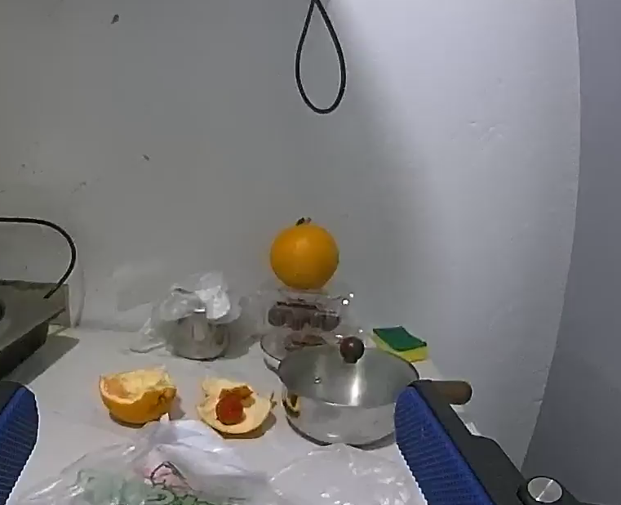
How much further away from here is the surface at 147,177 than the surface at 561,355?
13.1 cm.
What's the camera's distance to the surface at 313,277?
67.7 cm.
Depth of the surface at 172,346 from the viewer?
75.8 cm.
